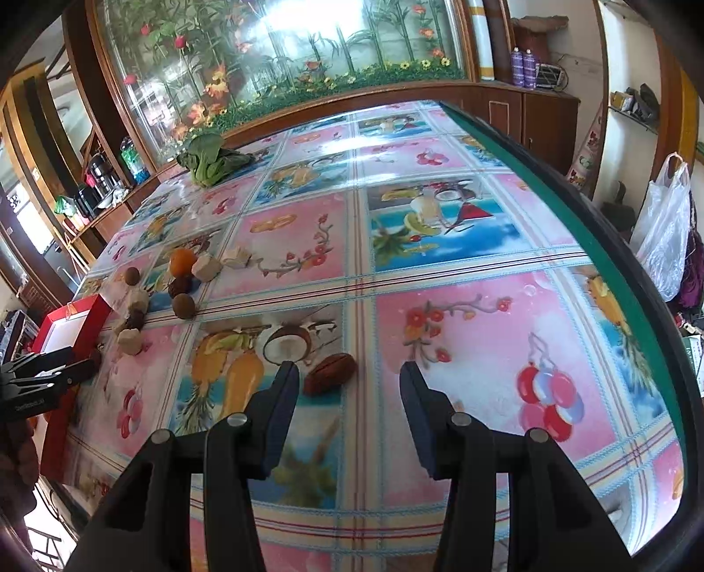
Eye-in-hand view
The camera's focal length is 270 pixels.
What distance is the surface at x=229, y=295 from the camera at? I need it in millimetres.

212

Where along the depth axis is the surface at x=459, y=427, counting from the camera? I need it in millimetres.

74

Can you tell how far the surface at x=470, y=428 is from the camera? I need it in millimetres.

73

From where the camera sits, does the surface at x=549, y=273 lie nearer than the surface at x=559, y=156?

Yes

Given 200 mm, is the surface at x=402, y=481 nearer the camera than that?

Yes

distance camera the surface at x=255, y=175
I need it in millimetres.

395

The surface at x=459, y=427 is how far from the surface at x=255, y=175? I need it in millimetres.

444

